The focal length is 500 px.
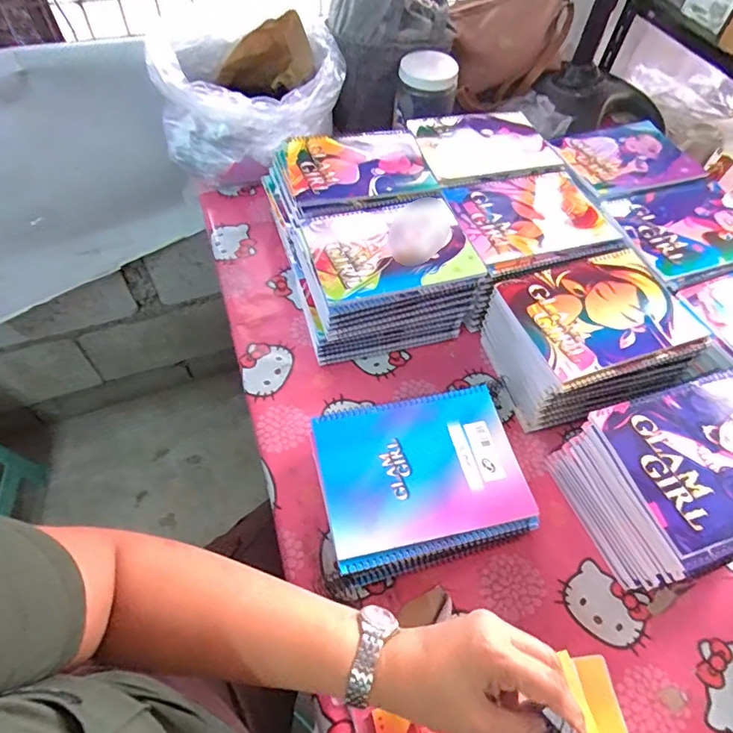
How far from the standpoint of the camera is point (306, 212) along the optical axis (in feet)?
2.204

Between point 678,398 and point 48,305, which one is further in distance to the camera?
point 48,305

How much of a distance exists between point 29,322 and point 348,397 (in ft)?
2.623

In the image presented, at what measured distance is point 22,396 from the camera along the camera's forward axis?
1.214m

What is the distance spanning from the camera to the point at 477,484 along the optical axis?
1.618ft

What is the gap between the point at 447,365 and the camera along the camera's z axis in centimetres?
66.5

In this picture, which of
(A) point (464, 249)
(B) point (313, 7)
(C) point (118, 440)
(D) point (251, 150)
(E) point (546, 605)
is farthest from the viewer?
(C) point (118, 440)

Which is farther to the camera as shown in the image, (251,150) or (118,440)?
(118,440)

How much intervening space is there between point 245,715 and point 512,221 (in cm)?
63.6

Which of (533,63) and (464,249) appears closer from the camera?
(464,249)

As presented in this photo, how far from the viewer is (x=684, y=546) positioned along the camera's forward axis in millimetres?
427

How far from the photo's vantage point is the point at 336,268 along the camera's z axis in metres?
0.593

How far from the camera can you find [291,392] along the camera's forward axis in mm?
636

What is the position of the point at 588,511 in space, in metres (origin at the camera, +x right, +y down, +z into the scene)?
(0.243, 0.159, 0.543)

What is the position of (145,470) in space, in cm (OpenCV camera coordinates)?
(-56.9, 26.9, 127.7)

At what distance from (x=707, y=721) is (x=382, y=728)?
30.4 cm

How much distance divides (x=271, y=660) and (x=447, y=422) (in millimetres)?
285

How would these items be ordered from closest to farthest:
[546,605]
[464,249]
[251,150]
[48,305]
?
[546,605], [464,249], [251,150], [48,305]

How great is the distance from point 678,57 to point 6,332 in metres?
1.684

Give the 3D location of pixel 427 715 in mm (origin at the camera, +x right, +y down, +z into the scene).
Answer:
(38, 219, 311)

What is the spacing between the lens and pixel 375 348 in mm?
662

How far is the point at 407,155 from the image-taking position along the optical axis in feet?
2.339

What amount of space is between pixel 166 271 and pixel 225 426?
448 millimetres
